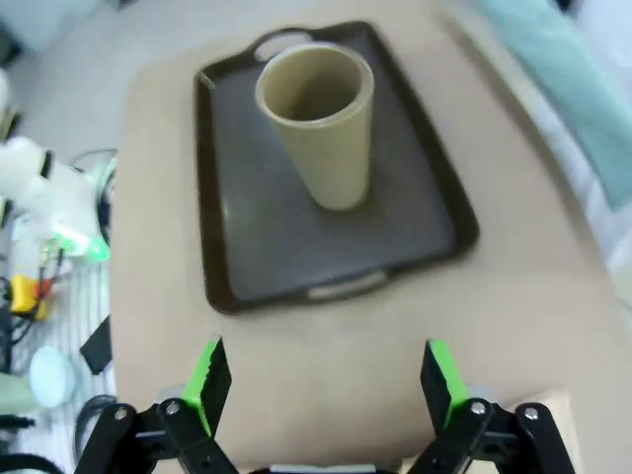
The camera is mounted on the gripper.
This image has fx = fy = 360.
Q1. How far does point (580, 437) sit from the tan cup at (327, 122) in centimeters? Round it. Just the number.
A1. 38

Q2. Find the distance between the tan cup at (327, 122) and the camera. Use centimeters. Round it. Just the number.
A2. 23

Q3. how far between point (441, 152) and point (413, 353)
Use centimeters. Round it. Just the number.
A3. 22

